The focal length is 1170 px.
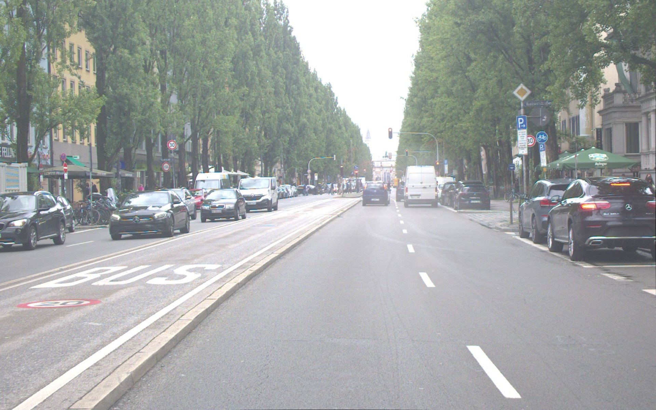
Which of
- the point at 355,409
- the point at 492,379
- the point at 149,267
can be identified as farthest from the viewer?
the point at 149,267

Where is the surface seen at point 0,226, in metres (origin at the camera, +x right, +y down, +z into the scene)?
(-8.49, 0.66, 30.55)

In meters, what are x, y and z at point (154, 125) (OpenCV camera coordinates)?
(-11.44, -4.97, 78.15)

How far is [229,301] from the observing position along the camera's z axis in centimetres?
1461

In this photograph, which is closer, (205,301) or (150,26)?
(205,301)

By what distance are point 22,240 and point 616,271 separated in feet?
54.8

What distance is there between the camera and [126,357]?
31.4 ft

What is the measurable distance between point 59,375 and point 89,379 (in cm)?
35

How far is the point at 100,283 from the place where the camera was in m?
16.8

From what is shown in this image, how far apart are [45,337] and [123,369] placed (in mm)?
2149

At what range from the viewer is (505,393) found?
28.1 ft

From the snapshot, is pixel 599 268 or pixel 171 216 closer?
pixel 599 268

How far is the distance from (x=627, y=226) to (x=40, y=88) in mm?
40173

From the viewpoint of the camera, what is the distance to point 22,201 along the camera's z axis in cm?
3314

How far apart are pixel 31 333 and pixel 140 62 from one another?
5988cm

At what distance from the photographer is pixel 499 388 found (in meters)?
8.71

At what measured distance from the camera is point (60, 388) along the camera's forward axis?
8227 millimetres

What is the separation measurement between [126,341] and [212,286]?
5602 millimetres

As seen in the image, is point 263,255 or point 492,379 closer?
point 492,379

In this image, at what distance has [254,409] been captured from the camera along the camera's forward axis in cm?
794

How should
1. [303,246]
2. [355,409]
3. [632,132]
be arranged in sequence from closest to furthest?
1. [355,409]
2. [303,246]
3. [632,132]

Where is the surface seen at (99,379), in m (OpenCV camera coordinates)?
(-1.65, 1.29, 8.54)

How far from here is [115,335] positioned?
11.1m
